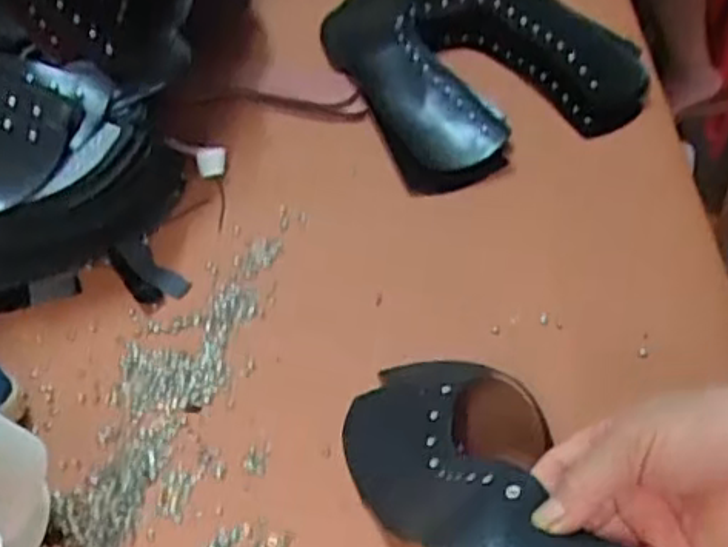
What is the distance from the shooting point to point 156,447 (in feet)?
1.787

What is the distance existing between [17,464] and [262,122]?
1.275ft

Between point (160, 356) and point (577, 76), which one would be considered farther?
point (577, 76)

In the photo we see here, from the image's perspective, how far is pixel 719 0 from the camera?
1483mm

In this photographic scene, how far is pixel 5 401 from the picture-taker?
549 mm

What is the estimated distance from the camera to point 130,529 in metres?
0.502

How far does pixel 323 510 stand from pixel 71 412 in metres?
0.184

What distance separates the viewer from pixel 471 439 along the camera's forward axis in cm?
51.5

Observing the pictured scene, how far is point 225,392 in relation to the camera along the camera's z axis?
1.874ft

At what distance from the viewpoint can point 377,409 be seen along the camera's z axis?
54.1cm

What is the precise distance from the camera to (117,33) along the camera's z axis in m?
0.696

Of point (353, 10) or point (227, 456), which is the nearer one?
point (227, 456)

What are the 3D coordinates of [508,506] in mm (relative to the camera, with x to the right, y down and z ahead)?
(62, 99, 358)

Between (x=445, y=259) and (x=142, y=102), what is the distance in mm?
444

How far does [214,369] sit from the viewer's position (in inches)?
22.61

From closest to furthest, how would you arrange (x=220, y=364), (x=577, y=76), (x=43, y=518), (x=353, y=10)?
(x=43, y=518), (x=220, y=364), (x=577, y=76), (x=353, y=10)

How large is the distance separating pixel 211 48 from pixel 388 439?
0.489m

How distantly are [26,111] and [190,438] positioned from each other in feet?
0.803

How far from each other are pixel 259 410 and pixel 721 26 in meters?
1.311

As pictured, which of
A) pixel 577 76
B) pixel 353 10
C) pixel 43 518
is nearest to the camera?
pixel 43 518

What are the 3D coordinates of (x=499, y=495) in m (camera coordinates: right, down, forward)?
(0.059, 0.096, 0.365)

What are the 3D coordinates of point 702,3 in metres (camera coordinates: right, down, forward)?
(0.565, -0.445, 1.450)

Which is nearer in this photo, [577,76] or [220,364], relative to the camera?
[220,364]
